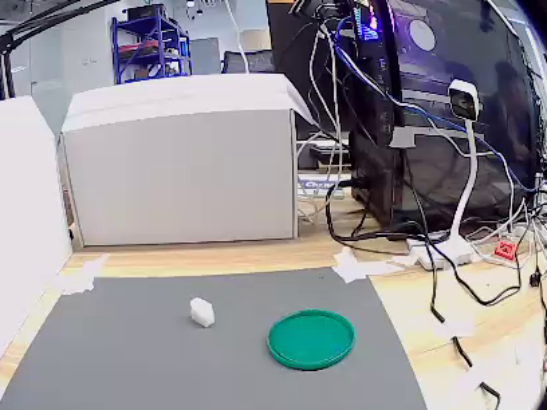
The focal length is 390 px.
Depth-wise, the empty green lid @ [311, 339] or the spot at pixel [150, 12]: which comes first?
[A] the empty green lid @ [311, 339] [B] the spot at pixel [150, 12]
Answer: [A] the empty green lid @ [311, 339]
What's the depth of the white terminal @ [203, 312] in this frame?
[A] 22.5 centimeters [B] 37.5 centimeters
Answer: [B] 37.5 centimeters
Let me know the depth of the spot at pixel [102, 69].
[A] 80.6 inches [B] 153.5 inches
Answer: [B] 153.5 inches
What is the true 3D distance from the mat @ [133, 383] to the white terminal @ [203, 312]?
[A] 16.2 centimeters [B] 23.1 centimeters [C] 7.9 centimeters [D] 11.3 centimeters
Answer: [D] 11.3 centimeters
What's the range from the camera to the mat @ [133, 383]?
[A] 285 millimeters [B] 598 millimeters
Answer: [A] 285 millimeters
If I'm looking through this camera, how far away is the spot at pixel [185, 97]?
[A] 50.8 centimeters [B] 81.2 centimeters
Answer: [A] 50.8 centimeters
